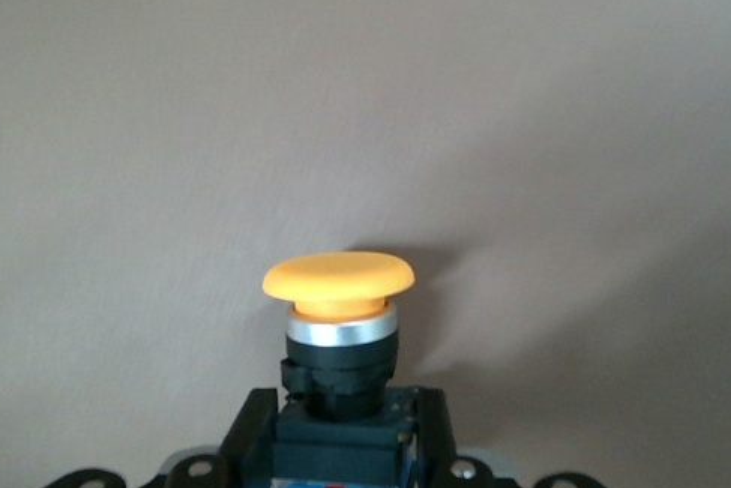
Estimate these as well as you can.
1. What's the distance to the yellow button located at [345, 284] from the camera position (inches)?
5.5 inches
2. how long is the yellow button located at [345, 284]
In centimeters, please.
3.7 centimeters
